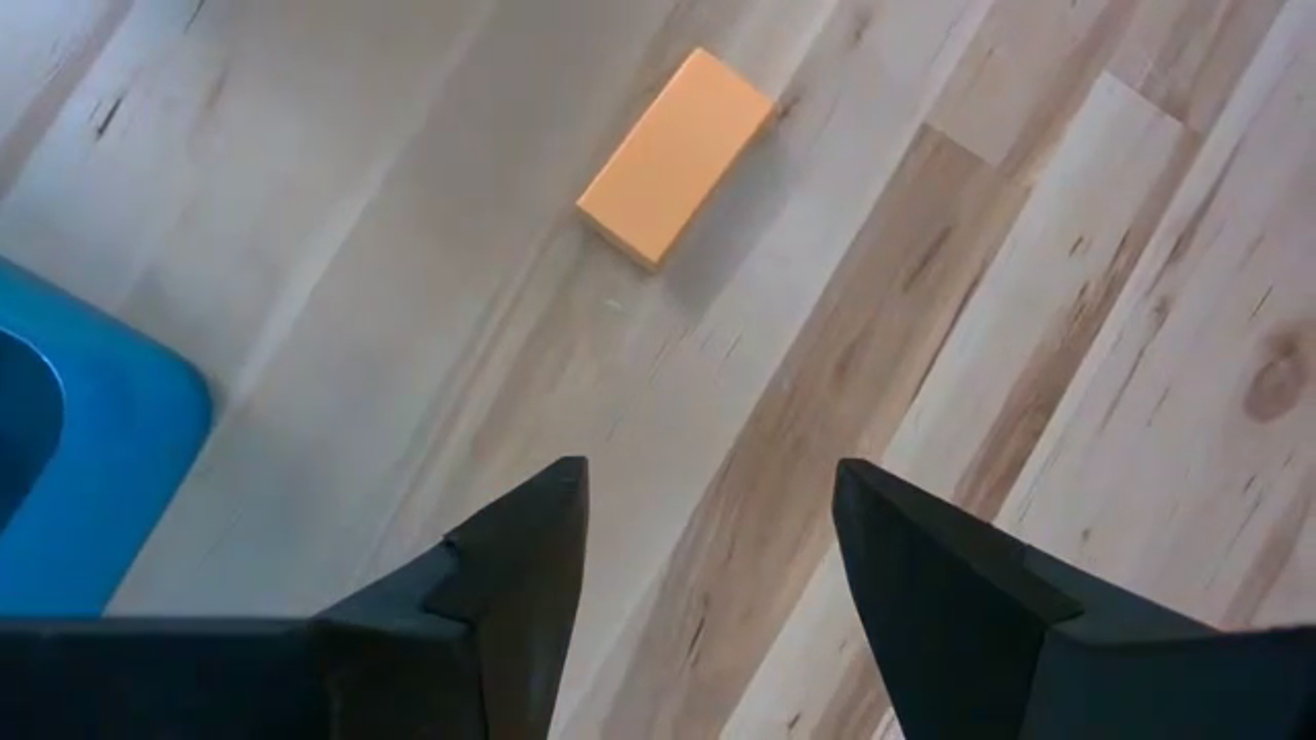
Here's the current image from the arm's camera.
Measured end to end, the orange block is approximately 6.1 centimeters.
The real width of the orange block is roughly 2.9 centimeters.
